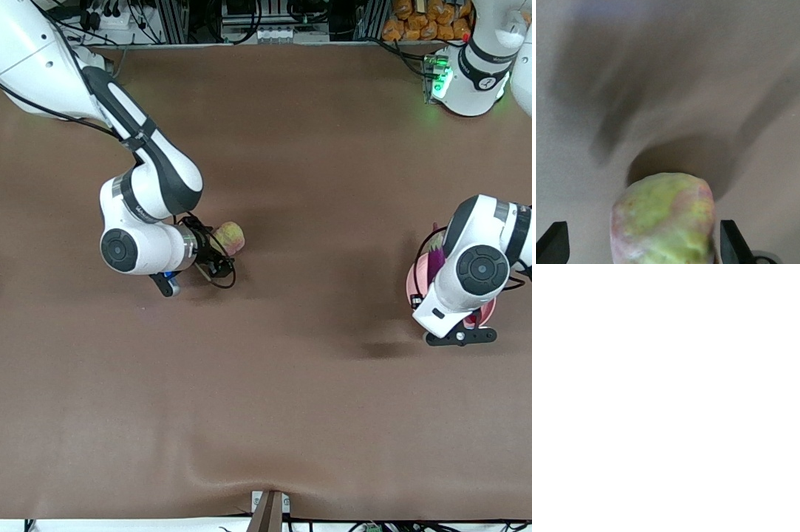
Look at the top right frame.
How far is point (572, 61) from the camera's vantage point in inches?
5.15

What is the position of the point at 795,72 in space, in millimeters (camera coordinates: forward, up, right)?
(154, 34, 72)

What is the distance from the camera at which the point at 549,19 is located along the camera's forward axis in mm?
119

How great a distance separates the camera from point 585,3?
0.384 ft

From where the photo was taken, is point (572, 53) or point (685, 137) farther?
point (685, 137)

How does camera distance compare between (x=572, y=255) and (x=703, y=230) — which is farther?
(x=572, y=255)

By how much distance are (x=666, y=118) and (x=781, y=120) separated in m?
0.074

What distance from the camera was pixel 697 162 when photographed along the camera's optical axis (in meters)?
0.185

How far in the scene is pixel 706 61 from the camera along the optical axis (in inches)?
5.60

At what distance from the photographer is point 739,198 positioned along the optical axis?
0.708 ft

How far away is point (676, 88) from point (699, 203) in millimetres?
64

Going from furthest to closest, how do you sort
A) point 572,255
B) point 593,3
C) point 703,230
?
point 572,255
point 703,230
point 593,3

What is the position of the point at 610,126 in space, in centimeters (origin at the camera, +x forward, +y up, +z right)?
(15.7, 0.3, -3.4)

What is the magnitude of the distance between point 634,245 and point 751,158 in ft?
0.322

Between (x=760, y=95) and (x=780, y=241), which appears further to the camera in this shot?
(x=780, y=241)

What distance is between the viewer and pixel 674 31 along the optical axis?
130mm

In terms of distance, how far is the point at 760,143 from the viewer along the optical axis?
0.599 feet

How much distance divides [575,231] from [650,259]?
9.8 centimetres

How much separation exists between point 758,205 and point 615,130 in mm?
139

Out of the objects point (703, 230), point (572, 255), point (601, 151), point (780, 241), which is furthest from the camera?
point (780, 241)

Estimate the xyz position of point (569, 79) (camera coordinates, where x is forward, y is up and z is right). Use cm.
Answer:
(13.6, 2.7, -5.0)

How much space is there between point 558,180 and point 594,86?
2.93 inches

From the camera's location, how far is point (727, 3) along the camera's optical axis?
126 mm
